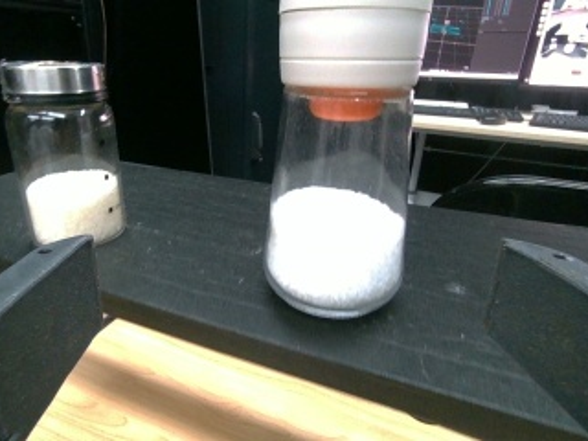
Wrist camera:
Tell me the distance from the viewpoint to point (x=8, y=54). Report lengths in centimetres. 103.2 centimetres.
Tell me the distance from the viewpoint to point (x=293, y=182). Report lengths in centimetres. 17.9 centimetres.
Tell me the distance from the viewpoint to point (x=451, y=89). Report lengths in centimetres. 192.5 centimetres.
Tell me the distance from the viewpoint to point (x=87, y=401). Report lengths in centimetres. 33.8 centimetres.
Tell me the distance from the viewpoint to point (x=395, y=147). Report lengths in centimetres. 17.4 centimetres.
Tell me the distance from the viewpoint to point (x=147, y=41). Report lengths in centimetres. 125.5 centimetres.
